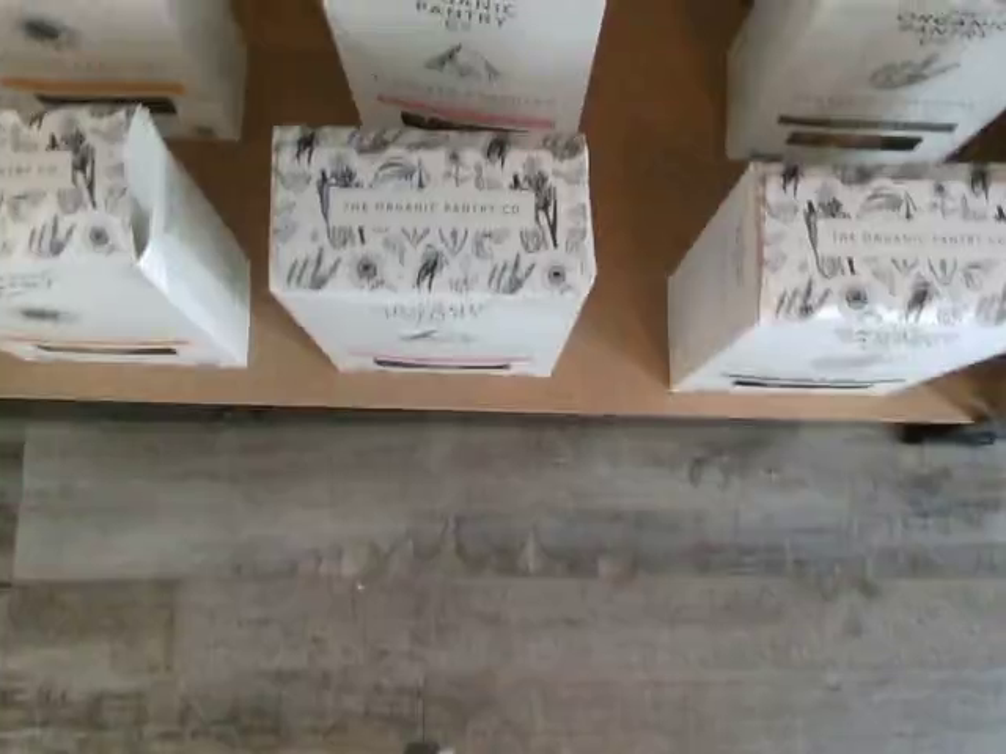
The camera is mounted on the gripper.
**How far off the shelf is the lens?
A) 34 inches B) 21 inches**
B) 21 inches

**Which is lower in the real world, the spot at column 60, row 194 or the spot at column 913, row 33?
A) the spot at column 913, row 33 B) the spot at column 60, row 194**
A) the spot at column 913, row 33

